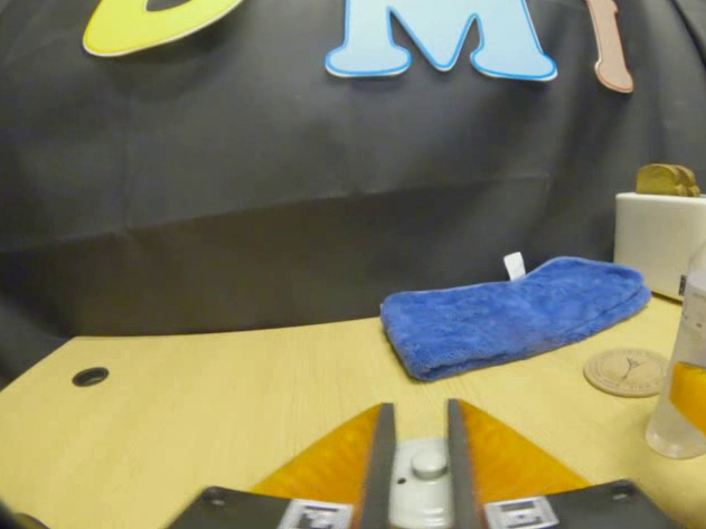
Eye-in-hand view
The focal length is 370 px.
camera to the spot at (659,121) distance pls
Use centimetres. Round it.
About 46 centimeters.

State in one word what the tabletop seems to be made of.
Wood

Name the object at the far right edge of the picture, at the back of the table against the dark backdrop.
It is a white toaster with bread sticking out of the top.

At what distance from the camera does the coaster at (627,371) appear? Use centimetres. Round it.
About 25 centimeters.

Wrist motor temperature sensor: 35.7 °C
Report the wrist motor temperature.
35.7 °C

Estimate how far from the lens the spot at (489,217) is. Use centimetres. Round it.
About 50 centimeters.

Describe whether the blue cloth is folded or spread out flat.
The blue cloth is folded.

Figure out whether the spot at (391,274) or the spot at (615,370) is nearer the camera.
The spot at (615,370).

